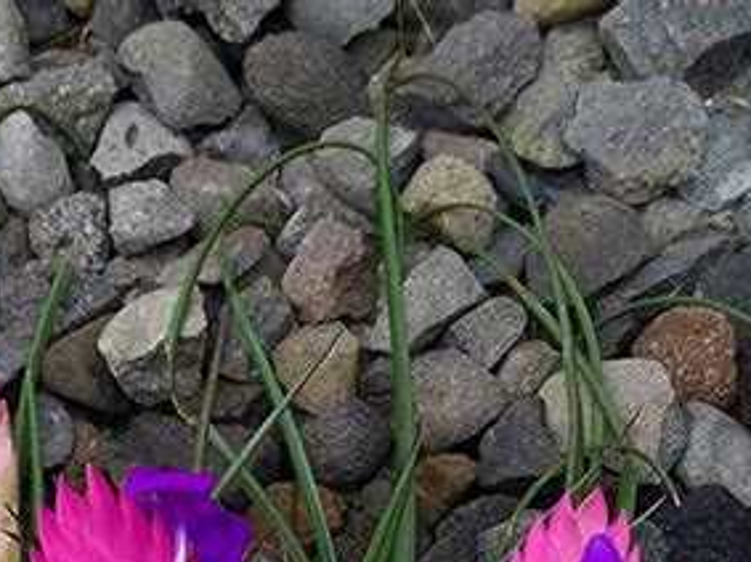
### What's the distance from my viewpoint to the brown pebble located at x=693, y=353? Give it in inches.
Approx. 31.0 in

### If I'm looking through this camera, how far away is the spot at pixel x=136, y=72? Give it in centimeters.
Approx. 88.8 cm

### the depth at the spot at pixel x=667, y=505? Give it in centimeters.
Approx. 76.2 cm

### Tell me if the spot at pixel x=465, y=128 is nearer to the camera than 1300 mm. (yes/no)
Yes

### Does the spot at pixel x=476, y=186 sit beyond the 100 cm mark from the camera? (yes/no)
No

